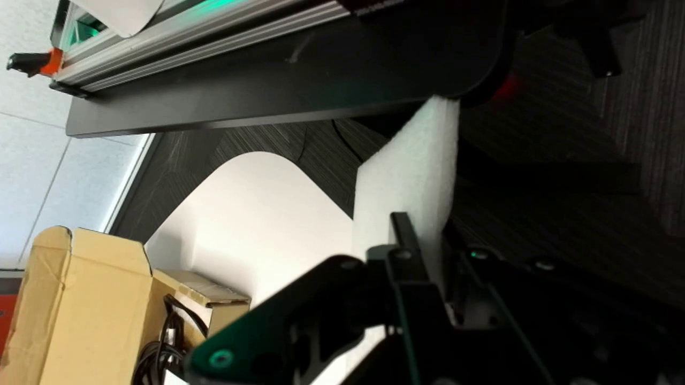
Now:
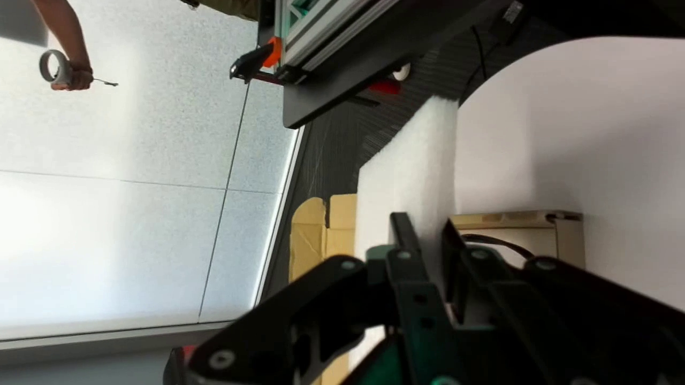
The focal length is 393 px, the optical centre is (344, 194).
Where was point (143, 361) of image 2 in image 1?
out of view
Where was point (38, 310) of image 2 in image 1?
out of view
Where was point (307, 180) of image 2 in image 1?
[171, 140]
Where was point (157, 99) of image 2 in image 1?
out of view
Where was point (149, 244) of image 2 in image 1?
out of view
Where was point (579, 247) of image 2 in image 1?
hidden
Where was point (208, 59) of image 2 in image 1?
out of view
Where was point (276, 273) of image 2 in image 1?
[122, 229]
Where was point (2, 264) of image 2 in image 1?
out of view
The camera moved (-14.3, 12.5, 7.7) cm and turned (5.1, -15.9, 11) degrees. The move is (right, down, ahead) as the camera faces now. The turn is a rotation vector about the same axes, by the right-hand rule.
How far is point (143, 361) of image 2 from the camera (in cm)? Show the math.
Same point in image 1: out of view, so can't triangulate
Depth ≈ 268.5 cm
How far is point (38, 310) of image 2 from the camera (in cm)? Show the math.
Same point in image 1: out of view, so can't triangulate
Depth ≈ 234.1 cm
